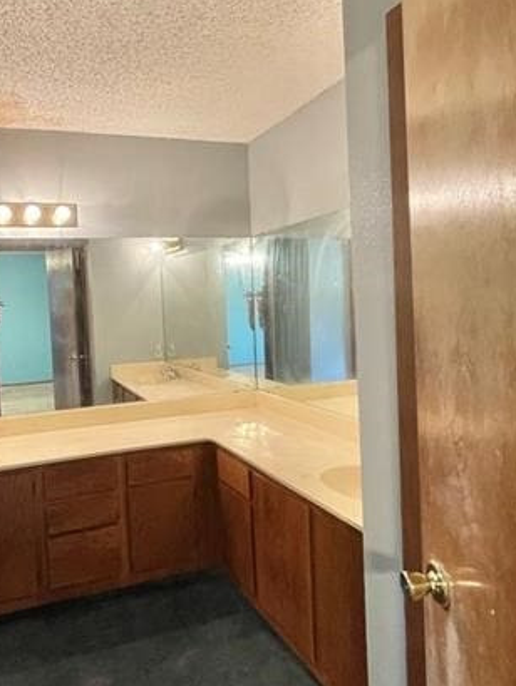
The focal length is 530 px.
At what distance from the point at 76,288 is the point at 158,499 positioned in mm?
1273

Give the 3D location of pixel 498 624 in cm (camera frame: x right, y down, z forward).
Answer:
(32, 39, 83)

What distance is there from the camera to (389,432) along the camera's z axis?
1.33 meters

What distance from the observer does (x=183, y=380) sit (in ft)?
11.3

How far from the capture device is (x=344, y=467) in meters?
2.30

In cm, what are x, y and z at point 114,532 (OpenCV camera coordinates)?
(-73, 94, 263)

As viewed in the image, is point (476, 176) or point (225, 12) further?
point (225, 12)

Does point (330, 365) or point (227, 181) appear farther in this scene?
point (227, 181)

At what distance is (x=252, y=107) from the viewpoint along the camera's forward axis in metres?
2.84

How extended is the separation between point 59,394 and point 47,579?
969 millimetres

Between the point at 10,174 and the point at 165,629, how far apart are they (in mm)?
2449

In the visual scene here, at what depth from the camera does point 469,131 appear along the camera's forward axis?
2.61 ft

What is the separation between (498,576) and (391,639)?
71 centimetres

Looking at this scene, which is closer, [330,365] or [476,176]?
[476,176]

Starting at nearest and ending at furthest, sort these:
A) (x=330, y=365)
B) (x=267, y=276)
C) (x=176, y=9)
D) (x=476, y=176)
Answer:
(x=476, y=176) < (x=176, y=9) < (x=330, y=365) < (x=267, y=276)

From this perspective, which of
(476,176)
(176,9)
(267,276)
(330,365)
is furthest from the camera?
(267,276)

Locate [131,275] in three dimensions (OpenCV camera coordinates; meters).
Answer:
(-0.79, -0.42, 3.15)

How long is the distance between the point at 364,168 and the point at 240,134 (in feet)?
7.01

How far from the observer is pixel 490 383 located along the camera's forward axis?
809mm

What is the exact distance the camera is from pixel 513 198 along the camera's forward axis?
0.72m

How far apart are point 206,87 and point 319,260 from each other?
1018mm

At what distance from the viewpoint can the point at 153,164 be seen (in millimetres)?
3153

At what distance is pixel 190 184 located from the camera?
3280mm
